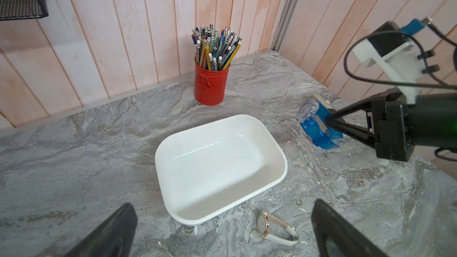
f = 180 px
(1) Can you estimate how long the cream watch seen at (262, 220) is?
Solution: around 0.079m
